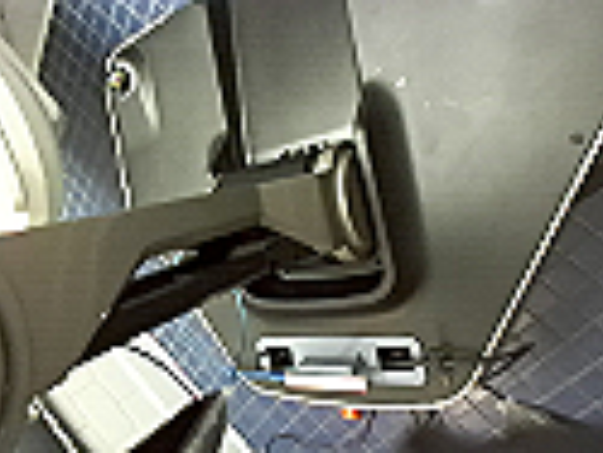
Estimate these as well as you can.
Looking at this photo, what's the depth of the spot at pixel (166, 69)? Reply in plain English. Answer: The image puts the spot at pixel (166, 69) at a depth of 594mm.
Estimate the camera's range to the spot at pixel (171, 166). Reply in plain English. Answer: From the lens, the spot at pixel (171, 166) is about 628mm away.
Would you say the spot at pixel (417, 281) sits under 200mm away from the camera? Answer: no
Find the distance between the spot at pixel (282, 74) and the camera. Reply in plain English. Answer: The distance from the camera to the spot at pixel (282, 74) comes out to 544mm.
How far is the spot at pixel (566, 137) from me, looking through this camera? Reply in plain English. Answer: The spot at pixel (566, 137) sits 380mm from the camera.
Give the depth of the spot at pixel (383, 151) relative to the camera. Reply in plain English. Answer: Relative to the camera, the spot at pixel (383, 151) sits at a depth of 454mm.
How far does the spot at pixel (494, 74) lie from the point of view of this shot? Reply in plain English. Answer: The spot at pixel (494, 74) has a depth from the camera of 397mm.
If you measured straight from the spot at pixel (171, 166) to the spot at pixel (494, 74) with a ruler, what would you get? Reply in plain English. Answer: The real-world distance between the spot at pixel (171, 166) and the spot at pixel (494, 74) is approximately 444mm.
